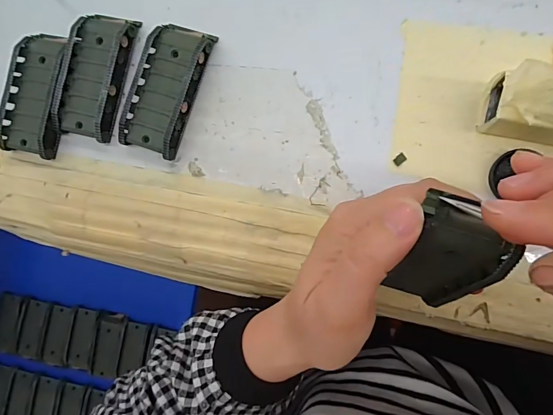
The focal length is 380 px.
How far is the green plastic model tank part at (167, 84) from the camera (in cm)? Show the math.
Edge pixels: (185, 28), (143, 147)
Actual size ≈ 9.4 cm
Size in the image = √((185 − 143)² + (147 − 28)²) = 126 px
Depth = focal length × actual size / size in the image = 380 × 9.4 / 126 = 28.3 cm
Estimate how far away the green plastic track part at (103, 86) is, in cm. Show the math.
Edge pixels: (109, 16), (77, 134)
Actual size ≈ 9.3 cm
Size in the image = √((109 − 77)² + (134 − 16)²) = 122 px
Depth = focal length × actual size / size in the image = 380 × 9.3 / 122 = 29.0 cm
